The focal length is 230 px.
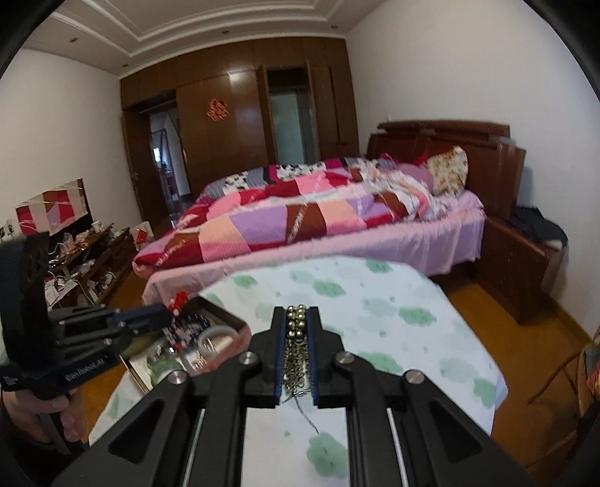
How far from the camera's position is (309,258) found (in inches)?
37.48

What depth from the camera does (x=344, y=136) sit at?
3.11 metres

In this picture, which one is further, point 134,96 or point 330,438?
point 134,96

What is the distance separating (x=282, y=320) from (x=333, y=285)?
1.210 feet

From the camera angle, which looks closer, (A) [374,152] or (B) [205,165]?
(A) [374,152]

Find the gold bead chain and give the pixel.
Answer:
(296, 337)

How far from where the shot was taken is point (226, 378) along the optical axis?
6.7 cm

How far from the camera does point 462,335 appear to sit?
280mm

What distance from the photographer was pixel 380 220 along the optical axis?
105.8 centimetres

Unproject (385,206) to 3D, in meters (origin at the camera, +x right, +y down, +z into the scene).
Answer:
(0.477, -0.256, 1.103)

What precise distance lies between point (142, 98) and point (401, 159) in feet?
11.69

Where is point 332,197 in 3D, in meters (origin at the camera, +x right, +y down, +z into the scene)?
(0.205, -0.302, 1.154)

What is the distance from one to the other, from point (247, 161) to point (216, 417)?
3399mm

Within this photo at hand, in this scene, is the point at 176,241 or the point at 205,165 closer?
the point at 176,241

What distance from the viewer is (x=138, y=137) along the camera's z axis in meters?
2.73

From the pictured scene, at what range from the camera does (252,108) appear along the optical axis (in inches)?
107.97

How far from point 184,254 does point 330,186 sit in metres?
0.87

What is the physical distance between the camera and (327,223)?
1011mm
